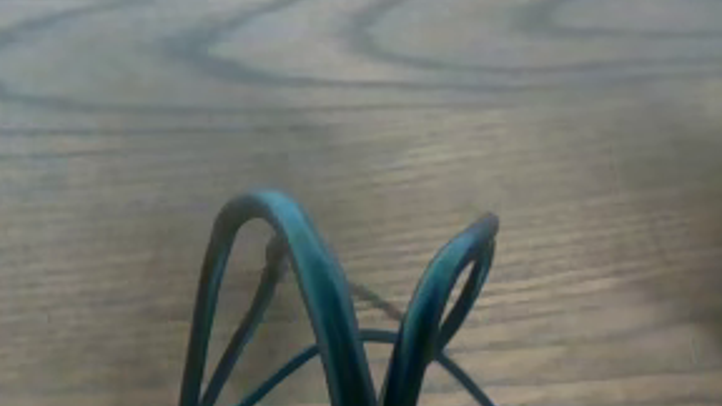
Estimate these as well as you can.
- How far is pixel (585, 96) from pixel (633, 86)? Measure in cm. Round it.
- 3 centimeters.
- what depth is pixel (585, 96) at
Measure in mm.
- 455 millimeters.
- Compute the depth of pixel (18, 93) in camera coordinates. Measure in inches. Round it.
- 16 inches.
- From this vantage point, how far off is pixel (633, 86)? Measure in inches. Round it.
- 18 inches.
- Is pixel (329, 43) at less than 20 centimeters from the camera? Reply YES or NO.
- NO.
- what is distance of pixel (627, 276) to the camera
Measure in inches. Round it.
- 16 inches.
